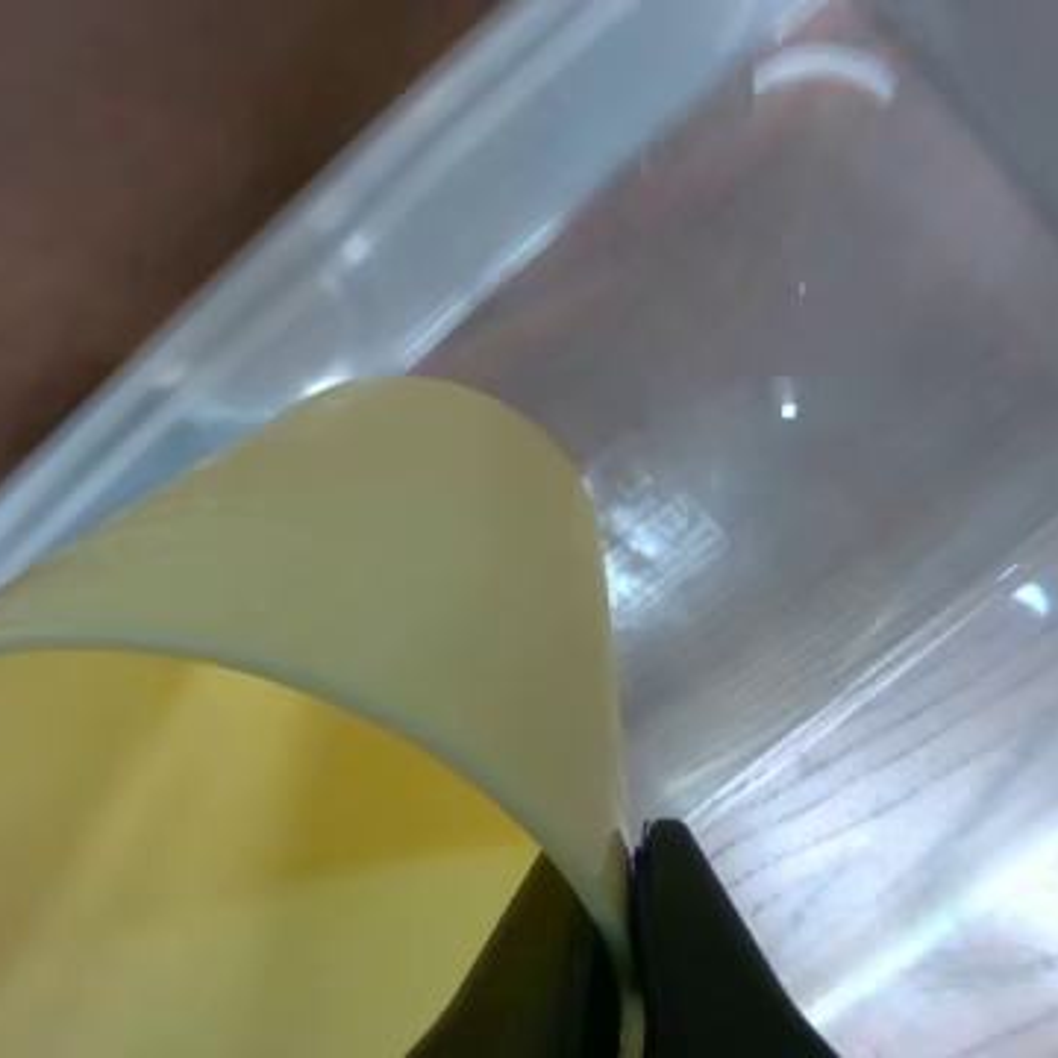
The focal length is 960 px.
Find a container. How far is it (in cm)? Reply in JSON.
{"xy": [988, 298], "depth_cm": 26.5}
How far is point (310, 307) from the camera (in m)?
0.272
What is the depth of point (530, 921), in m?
0.071
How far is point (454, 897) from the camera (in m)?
0.118
